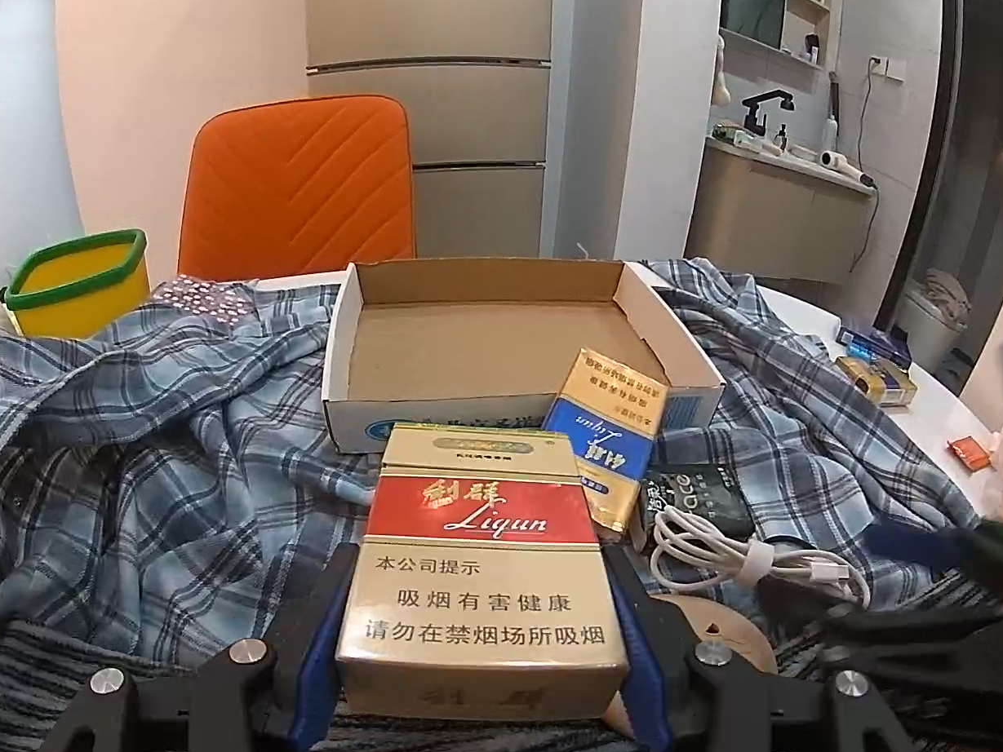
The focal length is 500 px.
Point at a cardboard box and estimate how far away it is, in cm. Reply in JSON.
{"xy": [478, 612], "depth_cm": 9.3}
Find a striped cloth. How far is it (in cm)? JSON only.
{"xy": [148, 527], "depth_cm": 22.8}
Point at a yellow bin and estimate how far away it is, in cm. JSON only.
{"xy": [70, 287], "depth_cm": 29.3}
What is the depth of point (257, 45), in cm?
105.4
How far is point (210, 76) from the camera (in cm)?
107.6
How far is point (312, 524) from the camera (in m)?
0.236
